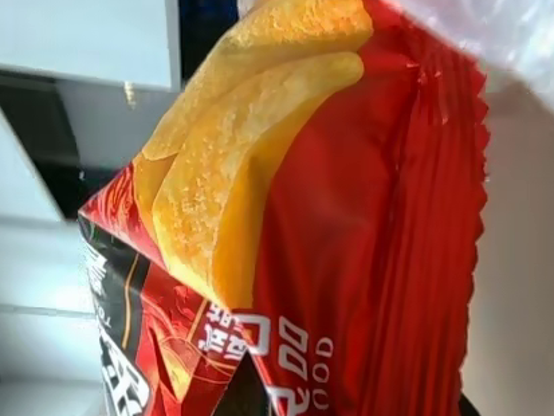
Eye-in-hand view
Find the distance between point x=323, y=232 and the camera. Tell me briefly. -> Depth: 6.4 cm.
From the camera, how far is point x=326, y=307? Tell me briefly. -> 6.3 cm from the camera.
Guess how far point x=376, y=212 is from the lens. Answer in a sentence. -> I'd estimate 6.5 cm.
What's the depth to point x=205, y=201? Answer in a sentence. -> The depth is 6.9 cm.
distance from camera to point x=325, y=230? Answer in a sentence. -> The depth is 6.4 cm.
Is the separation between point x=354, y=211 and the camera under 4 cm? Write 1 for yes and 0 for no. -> 0
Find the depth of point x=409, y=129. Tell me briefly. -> Approximately 7.0 cm.
